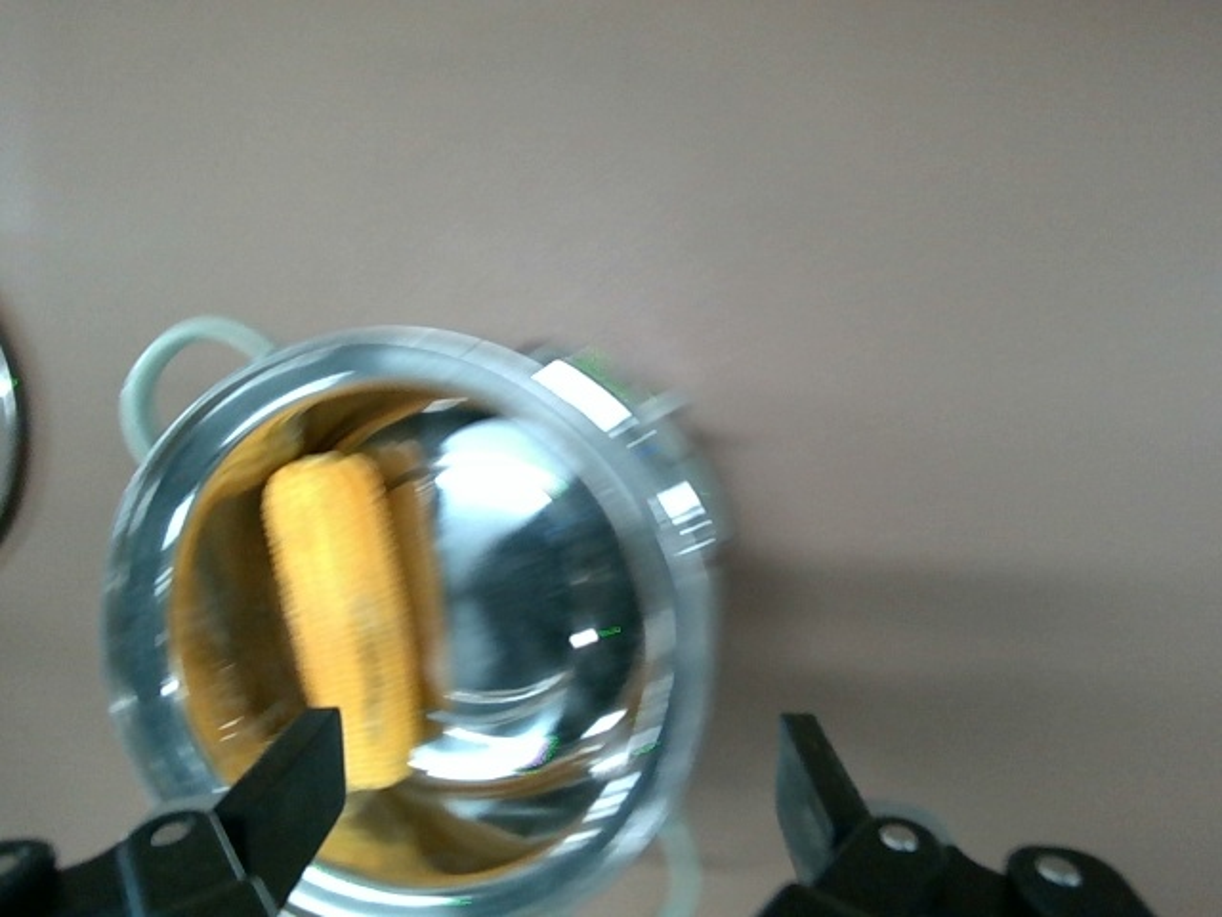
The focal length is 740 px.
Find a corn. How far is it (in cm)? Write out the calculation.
Position in the image: (329, 530)
Endpoints: (313, 458), (385, 786)
Apparent span = √((385 − 313)² + (786 − 458)²) = 336 px
True span ≈ 14.7 cm
Distance from the camera = focal length × true span / apparent span = 740 × 14.7 / 336 = 32.4 cm
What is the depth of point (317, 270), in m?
0.409
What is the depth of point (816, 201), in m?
0.371
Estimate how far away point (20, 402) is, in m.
0.441
